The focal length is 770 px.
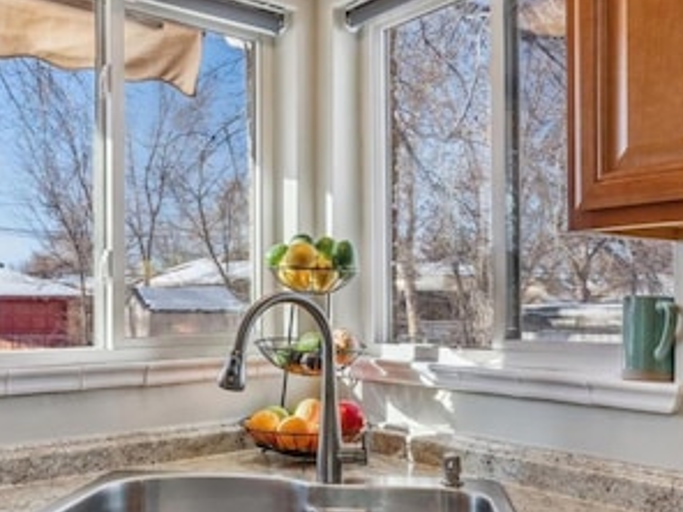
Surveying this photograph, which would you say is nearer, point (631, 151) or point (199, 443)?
point (631, 151)

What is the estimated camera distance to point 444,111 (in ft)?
6.71

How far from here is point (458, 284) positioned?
196cm

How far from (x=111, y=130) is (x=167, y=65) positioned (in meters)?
0.27

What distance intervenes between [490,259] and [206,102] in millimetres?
885

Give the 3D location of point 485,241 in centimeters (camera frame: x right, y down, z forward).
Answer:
(35, -3, 190)

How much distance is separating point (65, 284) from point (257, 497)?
2.27ft

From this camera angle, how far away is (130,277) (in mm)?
1927

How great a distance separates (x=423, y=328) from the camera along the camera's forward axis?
2031 millimetres

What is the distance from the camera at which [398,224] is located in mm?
2140

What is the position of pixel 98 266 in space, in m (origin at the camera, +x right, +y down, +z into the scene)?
(-0.60, 0.03, 1.87)

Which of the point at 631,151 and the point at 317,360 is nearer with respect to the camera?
the point at 631,151

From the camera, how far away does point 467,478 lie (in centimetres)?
163

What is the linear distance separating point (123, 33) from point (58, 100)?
0.83ft

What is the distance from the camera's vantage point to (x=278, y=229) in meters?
2.19

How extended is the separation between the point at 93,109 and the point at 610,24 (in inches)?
48.2

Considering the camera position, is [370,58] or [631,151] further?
[370,58]

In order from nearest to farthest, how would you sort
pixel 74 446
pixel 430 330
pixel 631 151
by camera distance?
pixel 631 151 < pixel 74 446 < pixel 430 330

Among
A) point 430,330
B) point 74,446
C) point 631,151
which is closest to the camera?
point 631,151

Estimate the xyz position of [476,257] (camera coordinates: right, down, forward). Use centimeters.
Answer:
(33, 1, 192)

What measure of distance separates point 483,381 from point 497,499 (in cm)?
32

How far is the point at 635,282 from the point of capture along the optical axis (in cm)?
159

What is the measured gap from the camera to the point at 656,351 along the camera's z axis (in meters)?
1.42
